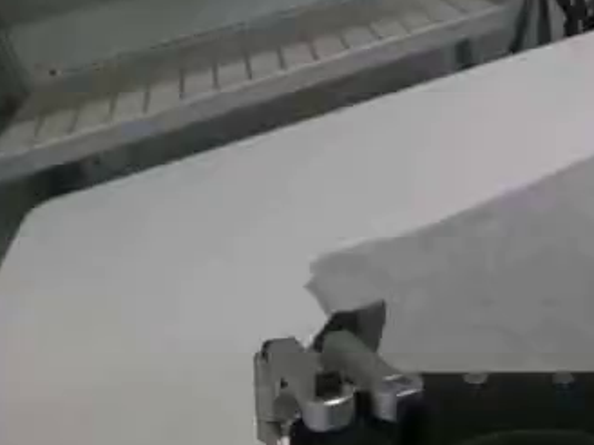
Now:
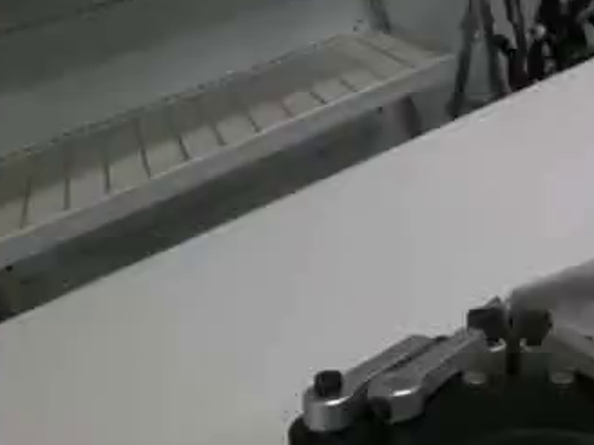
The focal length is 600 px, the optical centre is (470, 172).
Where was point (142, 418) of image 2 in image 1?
[176, 273]
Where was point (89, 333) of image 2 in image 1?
[146, 207]
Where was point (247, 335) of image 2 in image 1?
[269, 221]
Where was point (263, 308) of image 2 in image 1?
[286, 202]
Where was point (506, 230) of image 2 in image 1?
[505, 162]
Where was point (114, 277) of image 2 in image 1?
[172, 166]
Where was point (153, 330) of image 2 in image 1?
[195, 209]
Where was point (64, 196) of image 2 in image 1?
[144, 100]
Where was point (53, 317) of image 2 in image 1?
[119, 191]
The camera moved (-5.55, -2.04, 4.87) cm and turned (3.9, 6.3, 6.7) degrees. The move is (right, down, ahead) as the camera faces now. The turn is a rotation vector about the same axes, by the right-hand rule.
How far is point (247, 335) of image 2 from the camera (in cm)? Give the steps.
Match in image 1: (269, 221)
Lens distortion: small
With the camera's turn undone = (269, 221) rotated by (-3.9, -6.3, -6.7) degrees = (200, 294)
Parallax in x = 200 − 247 = -47 px
Pixels from centre = 200 − 470 = -270 px
Depth = (focal length × move right − pixels from centre × move ahead) / parallax = (600 × (-5.55) − (-270) × 4.87) / (-47) = (-3330 − (-1314.9)) / (-47) = -2015.1 / (-47) = 42.9 cm
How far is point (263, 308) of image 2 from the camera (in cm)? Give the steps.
Match in image 1: (286, 202)
Lens distortion: small
With the camera's turn undone = (286, 202) rotated by (-3.9, -6.3, -6.7) degrees = (217, 272)
Parallax in x = 217 − 263 = -46 px
Pixels from centre = 217 − 470 = -253 px
Depth = (focal length × move right − pixels from centre × move ahead) / parallax = (600 × (-5.55) − (-253) × 4.87) / (-46) = (-3330 − (-1232.11)) / (-46) = -2097.89 / (-46) = 45.6 cm
